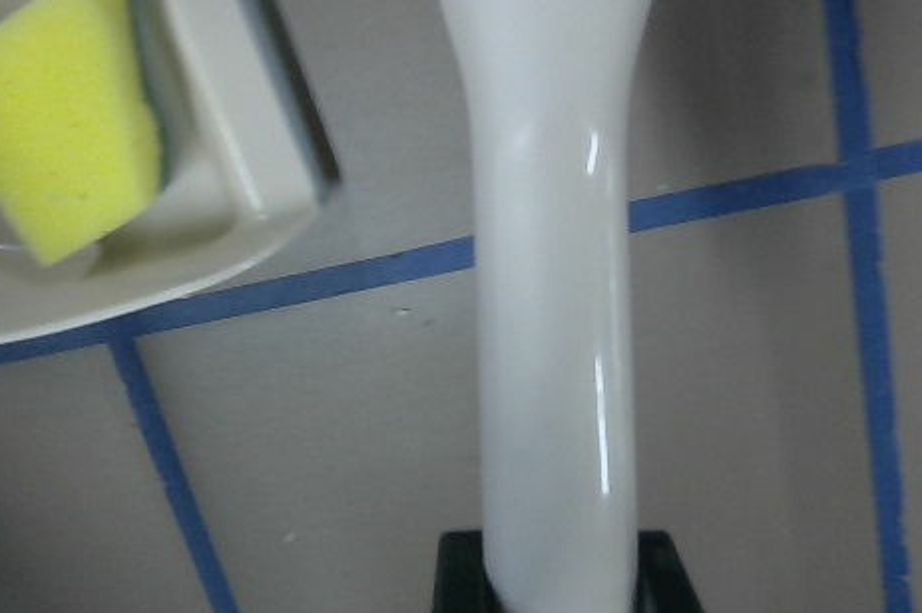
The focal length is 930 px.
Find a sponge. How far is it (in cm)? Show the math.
Position in the image: (40, 100)
Opposite edges: (14, 14), (147, 205)
Apparent span = sqrt((147 - 14)^2 + (205 - 14)^2) = 233 px
Actual span ≈ 6.1 cm
Depth = focal length * actual span / apparent span = 930 * 6.1 / 233 = 24.3 cm
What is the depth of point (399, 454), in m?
0.32
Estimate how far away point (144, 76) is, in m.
0.27
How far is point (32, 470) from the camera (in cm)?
32.9
